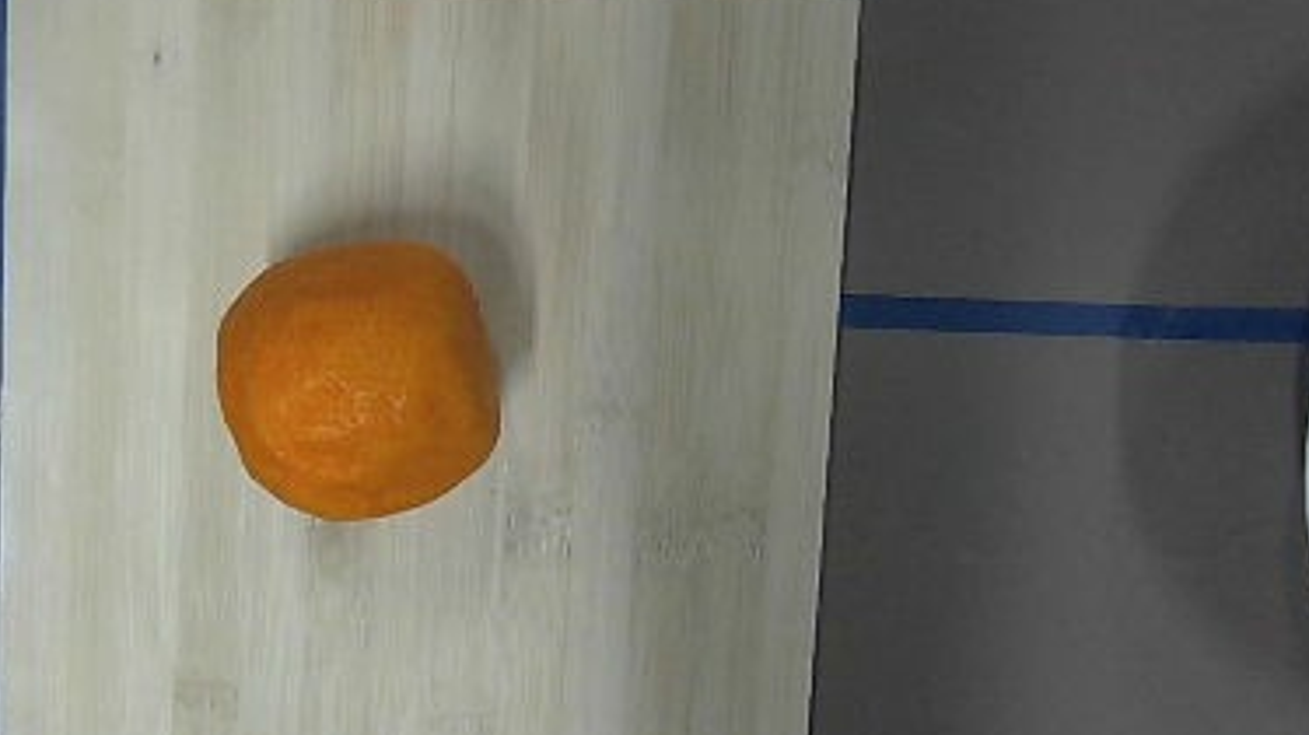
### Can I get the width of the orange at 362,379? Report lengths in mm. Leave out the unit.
73

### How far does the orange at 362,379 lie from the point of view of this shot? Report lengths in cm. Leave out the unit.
41.2

